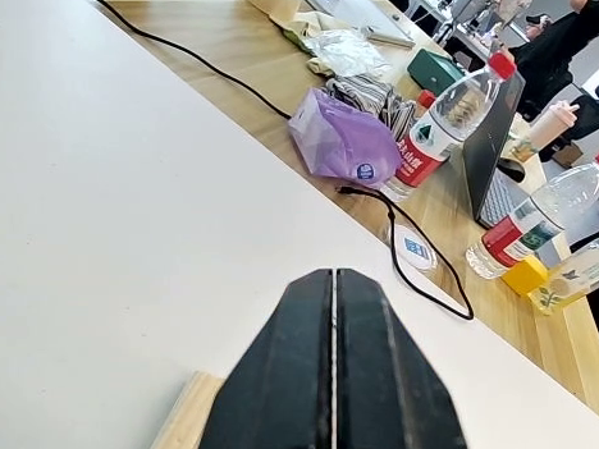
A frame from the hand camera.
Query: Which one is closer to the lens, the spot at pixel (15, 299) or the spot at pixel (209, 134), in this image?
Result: the spot at pixel (15, 299)
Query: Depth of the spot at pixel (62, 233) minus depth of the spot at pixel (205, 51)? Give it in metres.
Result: -0.292 meters
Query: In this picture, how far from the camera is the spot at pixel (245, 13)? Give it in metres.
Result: 0.721 meters
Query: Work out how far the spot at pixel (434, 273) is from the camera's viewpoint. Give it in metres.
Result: 0.484 meters
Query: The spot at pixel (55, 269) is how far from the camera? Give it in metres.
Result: 0.239 meters
